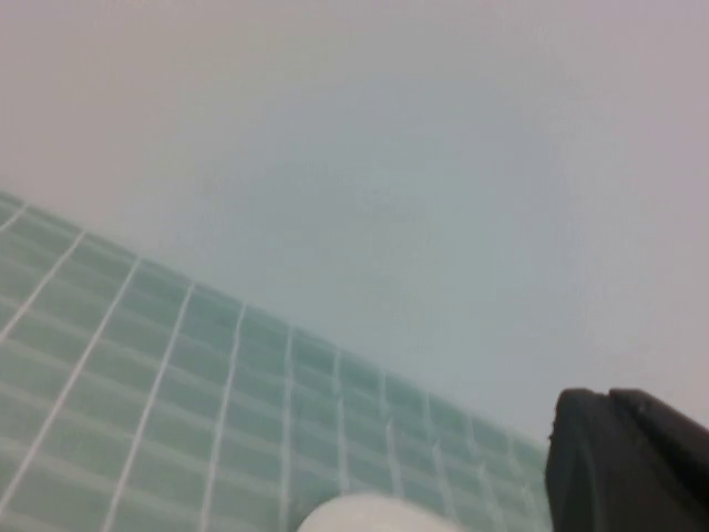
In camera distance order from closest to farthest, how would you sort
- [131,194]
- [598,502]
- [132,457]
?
[598,502], [132,457], [131,194]

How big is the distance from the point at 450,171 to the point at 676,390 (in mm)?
298

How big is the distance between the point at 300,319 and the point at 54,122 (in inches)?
9.25

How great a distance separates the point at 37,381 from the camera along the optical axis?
389mm

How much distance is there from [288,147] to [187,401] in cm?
19.2

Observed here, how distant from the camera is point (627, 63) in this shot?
0.468m

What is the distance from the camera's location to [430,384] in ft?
1.929

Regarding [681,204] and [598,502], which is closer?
[598,502]

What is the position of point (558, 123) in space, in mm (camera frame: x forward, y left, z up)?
(486, -152, 108)

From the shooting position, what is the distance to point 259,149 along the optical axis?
0.487 meters

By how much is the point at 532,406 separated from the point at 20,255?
0.433 metres

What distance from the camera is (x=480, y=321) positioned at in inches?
22.07

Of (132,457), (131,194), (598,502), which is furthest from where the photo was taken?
(131,194)

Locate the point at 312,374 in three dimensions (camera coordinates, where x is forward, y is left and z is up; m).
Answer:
(0.530, 0.028, -0.079)

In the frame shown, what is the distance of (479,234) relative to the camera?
20.64 inches

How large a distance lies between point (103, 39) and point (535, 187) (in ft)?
1.058

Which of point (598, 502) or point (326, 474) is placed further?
point (326, 474)

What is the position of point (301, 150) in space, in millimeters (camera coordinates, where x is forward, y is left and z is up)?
(489, 33, 90)

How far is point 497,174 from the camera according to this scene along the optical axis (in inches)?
19.77

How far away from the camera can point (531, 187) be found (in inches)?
20.00

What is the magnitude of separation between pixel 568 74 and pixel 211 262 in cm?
29.7

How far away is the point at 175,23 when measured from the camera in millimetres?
446
